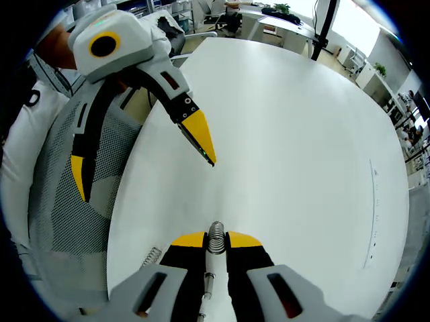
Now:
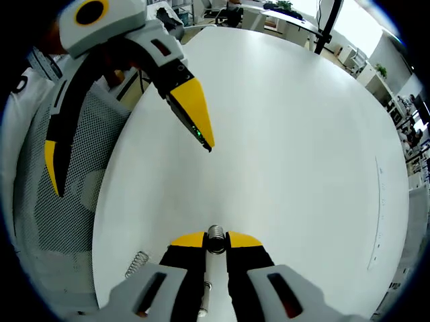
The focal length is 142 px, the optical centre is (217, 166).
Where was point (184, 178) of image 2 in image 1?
[191, 185]
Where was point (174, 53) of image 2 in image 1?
[181, 87]
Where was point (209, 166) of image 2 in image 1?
[212, 174]
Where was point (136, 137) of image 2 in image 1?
[148, 149]
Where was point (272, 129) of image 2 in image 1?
[268, 140]
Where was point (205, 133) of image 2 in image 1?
[209, 153]
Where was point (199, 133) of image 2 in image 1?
[205, 153]
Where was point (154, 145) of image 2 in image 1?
[165, 157]
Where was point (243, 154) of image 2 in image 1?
[241, 164]
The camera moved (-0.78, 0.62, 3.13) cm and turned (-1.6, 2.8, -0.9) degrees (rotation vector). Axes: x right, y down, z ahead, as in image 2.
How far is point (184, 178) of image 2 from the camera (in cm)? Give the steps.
Match in image 1: (191, 185)
Lens distortion: small
With the camera's turn undone = (191, 185) rotated by (1.6, -2.8, 0.9) degrees = (184, 181)
Disparity in y = 181 - 178 = 3 px, too small to triangulate
Estimated depth ≈ 17.3 cm
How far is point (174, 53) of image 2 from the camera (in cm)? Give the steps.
Match in image 1: (181, 87)
Lens distortion: too large to triangulate
Estimated depth ≈ 7.7 cm
